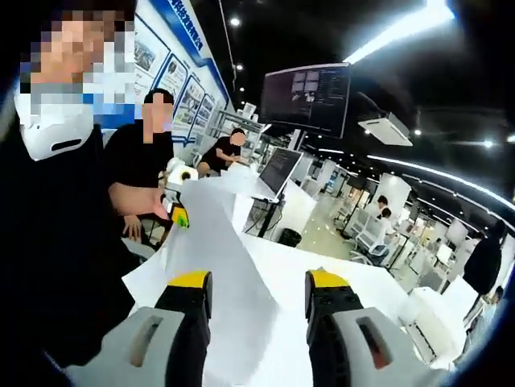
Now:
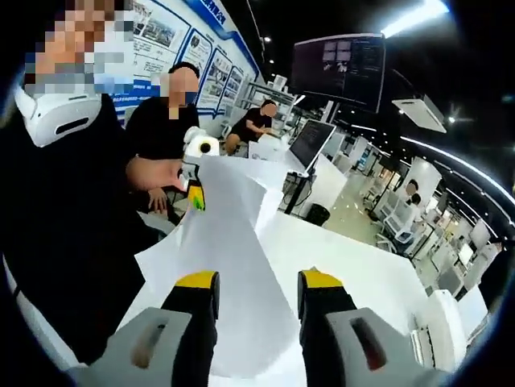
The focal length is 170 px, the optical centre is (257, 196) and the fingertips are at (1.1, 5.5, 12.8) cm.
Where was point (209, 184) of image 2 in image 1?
[193, 204]
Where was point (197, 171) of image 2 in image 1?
[179, 196]
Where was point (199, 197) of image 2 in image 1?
[183, 216]
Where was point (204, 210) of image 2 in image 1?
[188, 228]
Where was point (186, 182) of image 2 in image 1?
[170, 205]
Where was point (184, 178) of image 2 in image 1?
[168, 201]
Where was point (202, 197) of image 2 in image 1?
[186, 216]
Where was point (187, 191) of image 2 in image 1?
[171, 213]
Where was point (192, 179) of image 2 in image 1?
[175, 202]
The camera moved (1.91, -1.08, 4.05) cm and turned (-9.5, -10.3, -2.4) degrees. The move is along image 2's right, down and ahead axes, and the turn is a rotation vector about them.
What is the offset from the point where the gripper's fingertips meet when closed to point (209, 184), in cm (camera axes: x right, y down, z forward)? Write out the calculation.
In image 1: (193, 204)
Lens distortion: too large to triangulate
Estimated depth ≈ 27.7 cm
Right of the camera ≈ -8.1 cm
Down from the camera ≈ -2.0 cm
Offset = (right, down, depth) − fingertips = (-8.1, -2.0, 27.7) − (1.1, 5.5, 12.8) = (-9.2, -7.5, 14.9) cm
Would closing now pinch that exact spot? no
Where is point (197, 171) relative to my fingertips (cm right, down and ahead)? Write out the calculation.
In image 1: (179, 196)
Lens distortion: too large to triangulate
Estimated depth ≈ 33.0 cm
Right of the camera ≈ -12.3 cm
Down from the camera ≈ -5.1 cm
Offset = (right, down, depth) − fingertips = (-12.3, -5.1, 33.0) − (1.1, 5.5, 12.8) = (-13.4, -10.6, 20.2) cm
Would closing now pinch that exact spot? no
